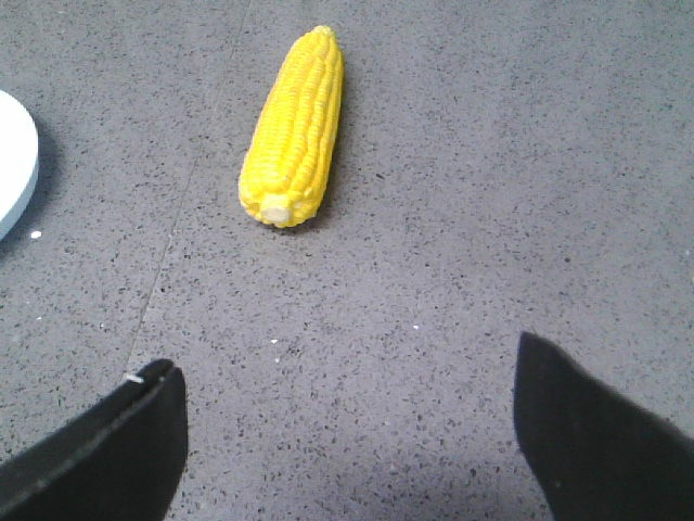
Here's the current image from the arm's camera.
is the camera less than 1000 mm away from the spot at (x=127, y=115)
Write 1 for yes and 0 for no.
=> 1
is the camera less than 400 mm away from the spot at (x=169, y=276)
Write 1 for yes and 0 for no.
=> 1
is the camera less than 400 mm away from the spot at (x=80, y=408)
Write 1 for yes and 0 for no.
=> 1
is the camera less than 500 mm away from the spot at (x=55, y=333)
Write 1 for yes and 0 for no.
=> 1
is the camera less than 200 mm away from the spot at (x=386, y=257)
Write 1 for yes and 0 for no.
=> 0
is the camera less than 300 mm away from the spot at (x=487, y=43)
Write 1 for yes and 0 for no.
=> 0
